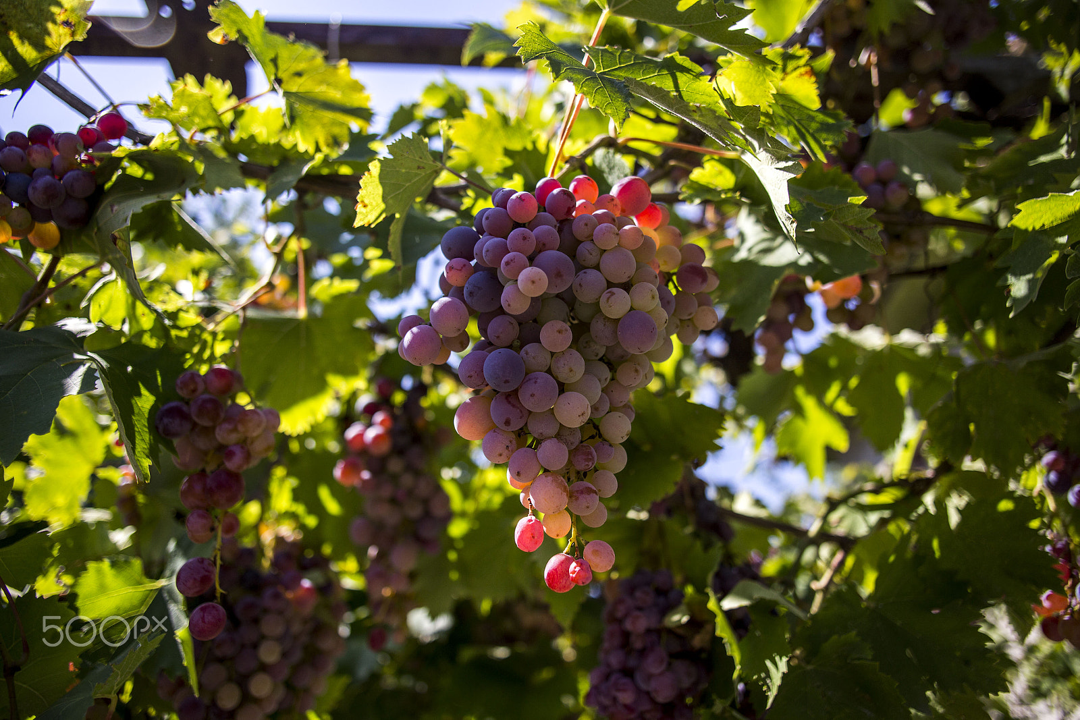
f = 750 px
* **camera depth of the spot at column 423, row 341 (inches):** 13.2
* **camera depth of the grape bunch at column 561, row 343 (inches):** 13.0
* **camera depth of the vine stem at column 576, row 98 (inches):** 15.4
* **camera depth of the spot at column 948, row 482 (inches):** 22.9
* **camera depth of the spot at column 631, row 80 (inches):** 14.1
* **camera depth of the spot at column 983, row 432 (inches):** 19.7
